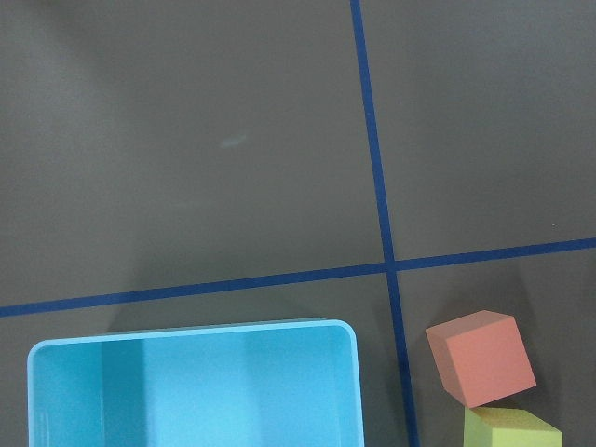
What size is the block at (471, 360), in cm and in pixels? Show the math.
Real size ~ 7.9 cm
Endpoints: (438, 372), (522, 344)
Apparent size = sqrt((522 - 438)**2 + (372 - 344)**2) = 89 px
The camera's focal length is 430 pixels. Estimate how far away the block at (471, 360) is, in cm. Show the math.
Distance = focal length * real size / apparent size = 430 * 7.9 / 89 = 38.2 cm
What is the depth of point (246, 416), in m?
0.408
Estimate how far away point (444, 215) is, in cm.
43.3
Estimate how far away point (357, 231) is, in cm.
43.0
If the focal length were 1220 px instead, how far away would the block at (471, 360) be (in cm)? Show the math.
Distance = focal length * real size / apparent size = 1220 * 7.9 / 89 = 108.3 cm
